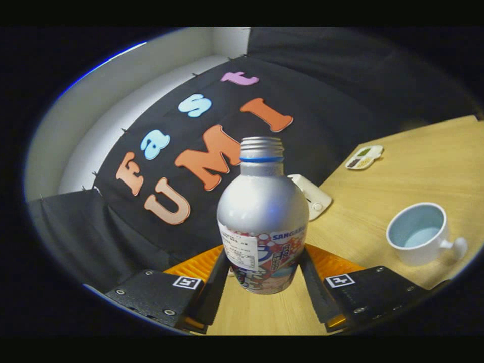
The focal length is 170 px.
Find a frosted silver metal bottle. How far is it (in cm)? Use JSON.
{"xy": [262, 209], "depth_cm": 9.1}
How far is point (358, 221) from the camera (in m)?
0.313
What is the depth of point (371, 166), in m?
0.429
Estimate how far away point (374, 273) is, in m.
0.065
